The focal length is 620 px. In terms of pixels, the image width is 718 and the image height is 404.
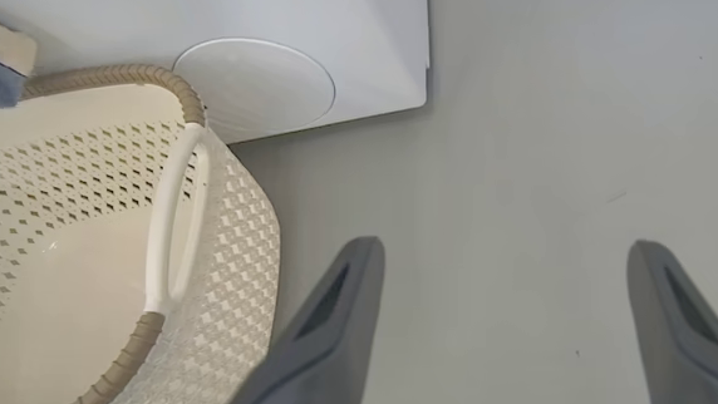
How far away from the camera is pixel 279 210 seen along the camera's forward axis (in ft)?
1.573

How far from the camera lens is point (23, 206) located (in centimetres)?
53.7

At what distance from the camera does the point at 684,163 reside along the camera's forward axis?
36.6 cm

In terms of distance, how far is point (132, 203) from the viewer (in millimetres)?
532

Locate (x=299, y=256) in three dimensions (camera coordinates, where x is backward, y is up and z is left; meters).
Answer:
(-0.456, -0.039, 0.040)

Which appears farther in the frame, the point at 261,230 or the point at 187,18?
the point at 261,230

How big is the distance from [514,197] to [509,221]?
17 mm

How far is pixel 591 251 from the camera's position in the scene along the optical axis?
370mm

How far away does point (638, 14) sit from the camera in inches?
16.49

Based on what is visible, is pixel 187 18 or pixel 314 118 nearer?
pixel 187 18

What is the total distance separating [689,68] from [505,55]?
0.135m

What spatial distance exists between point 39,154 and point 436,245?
0.297 meters

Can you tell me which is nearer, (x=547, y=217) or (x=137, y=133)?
(x=547, y=217)

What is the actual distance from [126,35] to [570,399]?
340mm

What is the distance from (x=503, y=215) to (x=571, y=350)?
98 millimetres

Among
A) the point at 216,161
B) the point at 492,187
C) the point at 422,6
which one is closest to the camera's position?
the point at 216,161

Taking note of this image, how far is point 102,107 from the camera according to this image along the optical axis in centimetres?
43.5

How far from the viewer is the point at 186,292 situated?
0.328 m

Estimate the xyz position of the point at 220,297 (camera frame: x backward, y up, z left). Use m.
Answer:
(-0.365, -0.053, 0.074)

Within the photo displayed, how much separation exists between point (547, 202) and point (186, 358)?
230 millimetres

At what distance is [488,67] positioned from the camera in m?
0.454

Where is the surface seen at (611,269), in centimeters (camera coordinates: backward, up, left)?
(-36.1, -4.3, -15.5)

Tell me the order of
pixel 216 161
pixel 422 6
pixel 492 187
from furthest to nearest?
pixel 422 6 → pixel 492 187 → pixel 216 161
